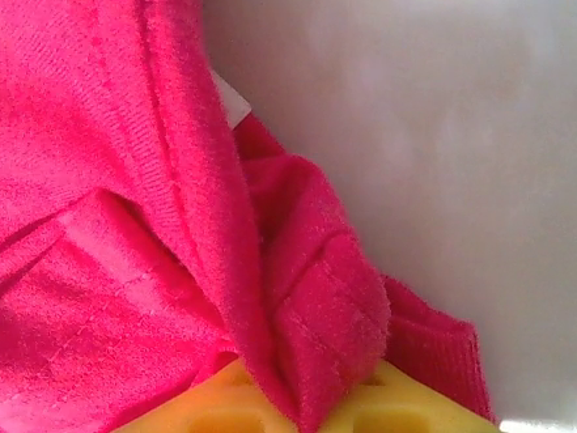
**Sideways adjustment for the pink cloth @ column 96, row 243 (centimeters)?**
left by 4.1

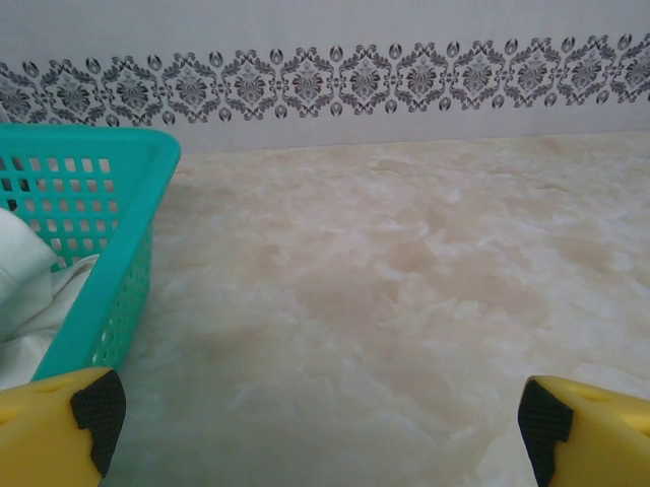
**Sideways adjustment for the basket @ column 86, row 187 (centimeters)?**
left by 14.8

